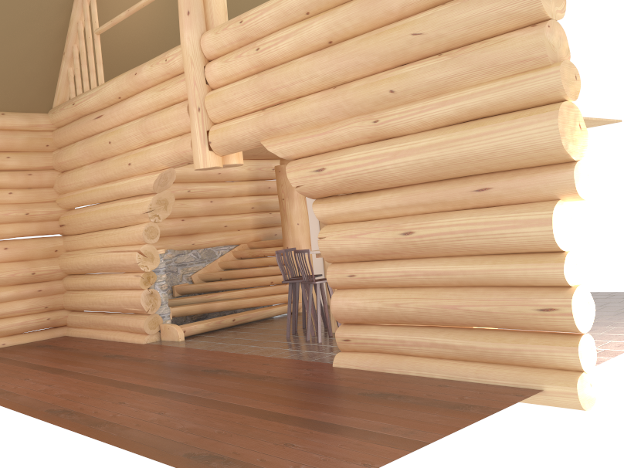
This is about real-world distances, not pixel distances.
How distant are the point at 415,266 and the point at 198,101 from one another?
4239 mm

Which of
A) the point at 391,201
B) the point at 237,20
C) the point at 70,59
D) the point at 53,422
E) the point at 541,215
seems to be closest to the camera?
the point at 541,215

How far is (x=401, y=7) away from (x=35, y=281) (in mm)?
9324

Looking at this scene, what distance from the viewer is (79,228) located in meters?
13.0

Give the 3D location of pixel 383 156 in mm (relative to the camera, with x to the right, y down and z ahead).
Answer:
(744, -809, 7135)

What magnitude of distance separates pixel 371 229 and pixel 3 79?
8584 millimetres

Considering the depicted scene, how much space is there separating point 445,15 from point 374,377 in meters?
3.68

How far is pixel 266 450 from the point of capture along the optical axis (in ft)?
16.7

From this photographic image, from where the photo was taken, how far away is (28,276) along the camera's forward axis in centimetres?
1295

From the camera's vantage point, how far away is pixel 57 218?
530 inches

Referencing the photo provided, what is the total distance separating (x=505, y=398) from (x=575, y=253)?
4.58 ft

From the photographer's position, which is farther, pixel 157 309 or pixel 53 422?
pixel 157 309

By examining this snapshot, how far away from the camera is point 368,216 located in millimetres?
7577

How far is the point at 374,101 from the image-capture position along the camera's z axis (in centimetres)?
725

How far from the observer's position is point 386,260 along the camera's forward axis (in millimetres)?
7439

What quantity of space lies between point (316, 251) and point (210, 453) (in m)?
5.41

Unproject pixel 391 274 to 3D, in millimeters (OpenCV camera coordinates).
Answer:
(843, 427, 7240)

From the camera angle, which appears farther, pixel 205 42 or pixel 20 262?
pixel 20 262

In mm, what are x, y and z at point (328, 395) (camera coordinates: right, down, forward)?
(158, 1542, 6546)

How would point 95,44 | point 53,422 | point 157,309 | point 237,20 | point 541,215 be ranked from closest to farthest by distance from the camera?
point 541,215 < point 53,422 < point 237,20 < point 157,309 < point 95,44

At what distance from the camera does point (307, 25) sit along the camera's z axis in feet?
26.2

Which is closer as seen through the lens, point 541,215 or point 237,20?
point 541,215

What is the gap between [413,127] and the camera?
22.9ft
